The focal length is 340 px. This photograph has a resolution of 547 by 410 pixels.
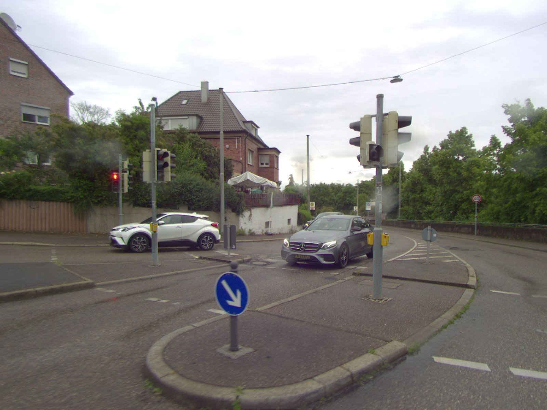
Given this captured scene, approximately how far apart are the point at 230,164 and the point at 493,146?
19470 millimetres

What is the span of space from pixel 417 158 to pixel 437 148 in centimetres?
727

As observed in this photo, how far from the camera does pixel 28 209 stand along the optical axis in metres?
17.6

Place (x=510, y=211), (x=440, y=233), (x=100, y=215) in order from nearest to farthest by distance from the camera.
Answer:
(x=100, y=215) < (x=510, y=211) < (x=440, y=233)

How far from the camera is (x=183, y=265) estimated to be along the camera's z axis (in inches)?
394

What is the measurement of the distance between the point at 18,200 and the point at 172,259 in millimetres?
11564

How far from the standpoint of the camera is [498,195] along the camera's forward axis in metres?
24.4

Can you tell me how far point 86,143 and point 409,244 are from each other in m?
17.4

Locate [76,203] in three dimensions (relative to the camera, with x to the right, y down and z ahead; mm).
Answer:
(-10349, -95, 17871)

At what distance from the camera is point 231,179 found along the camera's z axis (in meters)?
25.4

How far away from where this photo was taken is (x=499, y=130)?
24.4 m

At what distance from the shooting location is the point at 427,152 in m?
41.6

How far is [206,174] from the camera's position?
77.7 feet

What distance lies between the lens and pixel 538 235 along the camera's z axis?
19089 millimetres

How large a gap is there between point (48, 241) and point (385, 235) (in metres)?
15.6

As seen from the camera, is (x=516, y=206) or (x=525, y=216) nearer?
(x=525, y=216)

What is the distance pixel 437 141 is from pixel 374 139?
109ft

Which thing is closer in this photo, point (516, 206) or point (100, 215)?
point (100, 215)

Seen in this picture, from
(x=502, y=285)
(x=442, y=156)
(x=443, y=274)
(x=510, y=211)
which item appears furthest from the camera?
(x=442, y=156)

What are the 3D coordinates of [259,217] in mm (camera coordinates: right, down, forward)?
(-964, 904, 24387)

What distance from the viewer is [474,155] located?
31.6 meters

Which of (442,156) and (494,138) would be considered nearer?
(494,138)

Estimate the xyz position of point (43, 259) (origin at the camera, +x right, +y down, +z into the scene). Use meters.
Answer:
(-7.39, 1.69, 10.92)
